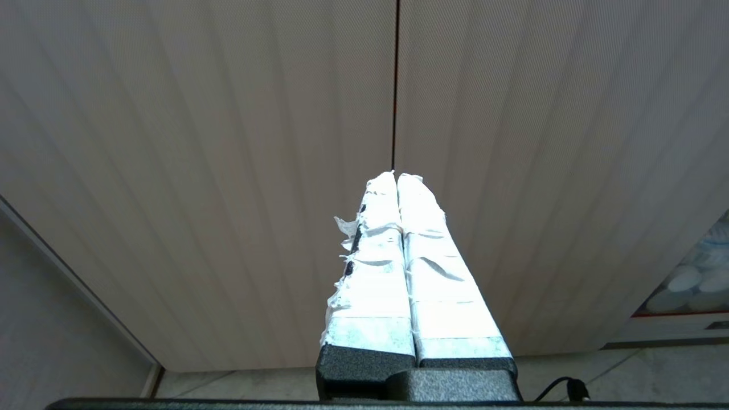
Operator: What depth would a depth sensor at the camera report for the point at [650, 177]?
Robot: 41.3 centimetres
Operator: How far apart, point to point, are the point at [122, 317] and the point at [679, 285]?
Robot: 95.9 centimetres
Operator: Work out how far the point at [679, 285] is from the camera's viewpoint.
Robot: 67.7 centimetres
Operator: Please tell me the depth of the point at [260, 49] as seen from the camera.
Robot: 30.3 centimetres
Operator: Which is closer to the camera if you compare the point at [138, 294] and the point at [549, 38]?
Robot: The point at [549, 38]
Operator: Estimate the distance from the camera to the point at [132, 121].
Robot: 34.4 centimetres
Operator: For this image, determine the depth of the point at [122, 317].
Robot: 57.9 centimetres
